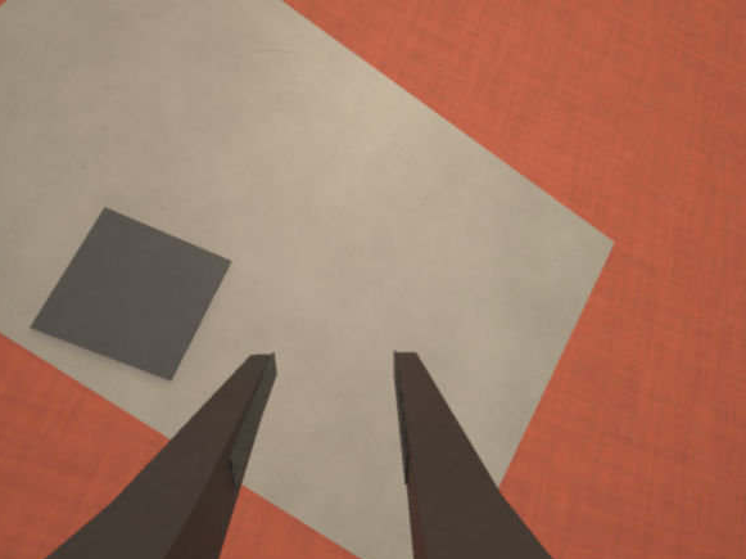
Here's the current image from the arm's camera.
need to line the fingers up with the tile, which way, left or right? Answer: left
am i left of the surface at (444,189)
Yes or no? Answer: Yes.
How far ahead along the tool axis is the tile from the TCP in millimeters? Just the number. Answer: 113
Which side of the fingers is the surface at (419,40) on, and how far over in millimeters? Answer: right: 48
